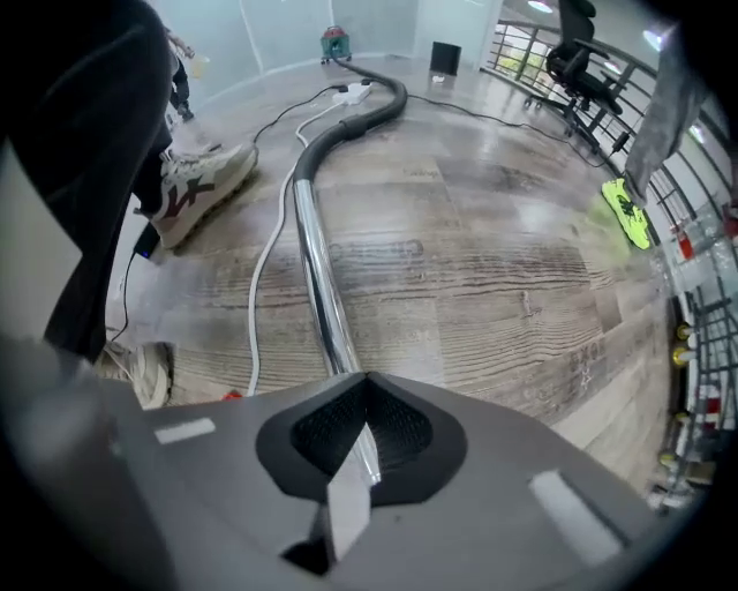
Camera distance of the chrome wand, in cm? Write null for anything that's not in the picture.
Maybe 19.8 cm.
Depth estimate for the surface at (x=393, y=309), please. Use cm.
It's about 19.5 cm away.
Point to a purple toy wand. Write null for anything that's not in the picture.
null
